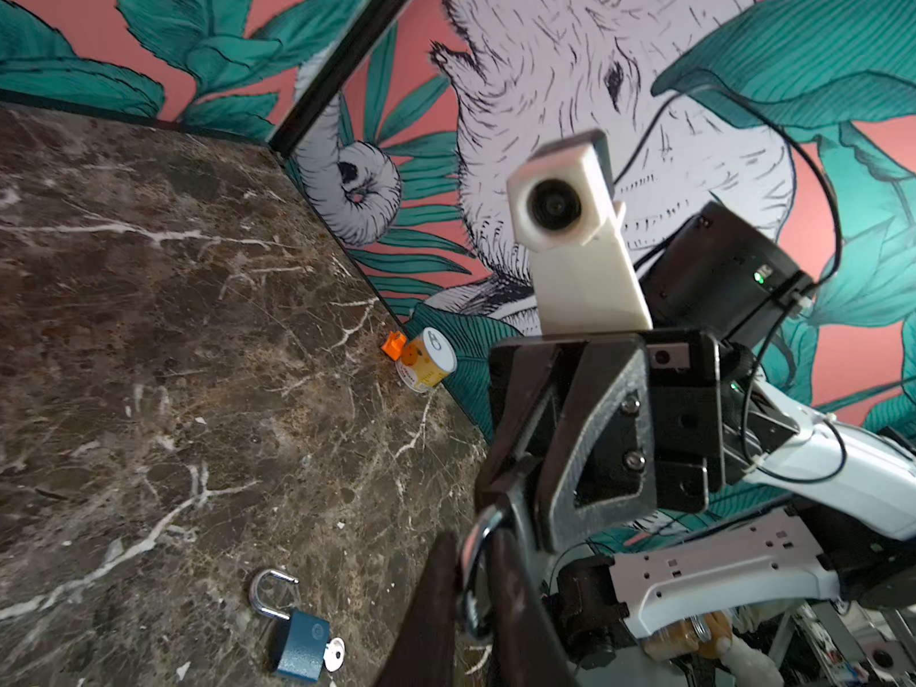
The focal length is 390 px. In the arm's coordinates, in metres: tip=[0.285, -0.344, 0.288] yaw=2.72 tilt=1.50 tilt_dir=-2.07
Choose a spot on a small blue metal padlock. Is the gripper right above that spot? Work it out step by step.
Small blue metal padlock: at (305, 650)
Where the gripper would land: (468, 554)
Error right in the picture ≈ 0.098 m (as if seen from straight overhead; perspective puts the point's pixel left of the landing spot)
Error up in the picture ≈ 0.073 m (as if seen from straight overhead; perspective puts the point's pixel below the landing spot)
Picture right, in the arm's axes = (cos(yaw), sin(yaw)) = (cos(2.72), sin(2.72)) = (-0.912, 0.409)
Picture up, in the arm's axes = (-sin(yaw), cos(yaw)) = (-0.409, -0.912)
Move = error right × picture right + error up × picture up = 0.098 × (-0.912, 0.409) + 0.073 × (-0.409, -0.912) = (-0.119, -0.026) m
New position = tip + move = (0.285, -0.344) + (-0.119, -0.026) = (0.166, -0.370) m
Distance to move = √((-0.119)² + (-0.026)²) = 0.122 m
Lined up (within 0.02 m)? 0.122 ≥ 0.02, so no
